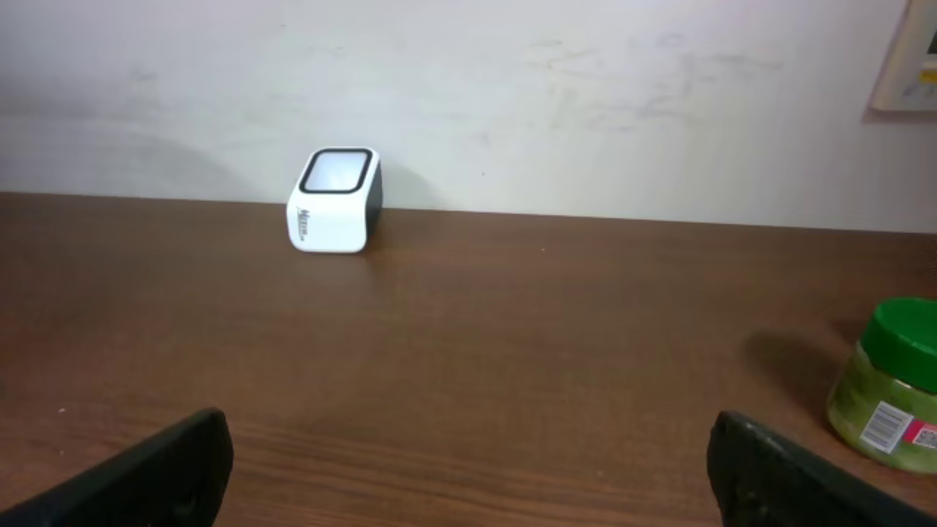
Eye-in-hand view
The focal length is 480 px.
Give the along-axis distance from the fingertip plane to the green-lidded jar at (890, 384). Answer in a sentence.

That'd be 5.6 inches.

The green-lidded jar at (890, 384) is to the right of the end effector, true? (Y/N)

Y.

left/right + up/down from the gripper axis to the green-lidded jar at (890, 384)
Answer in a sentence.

It's 9.4 inches to the right and 4.0 inches down.

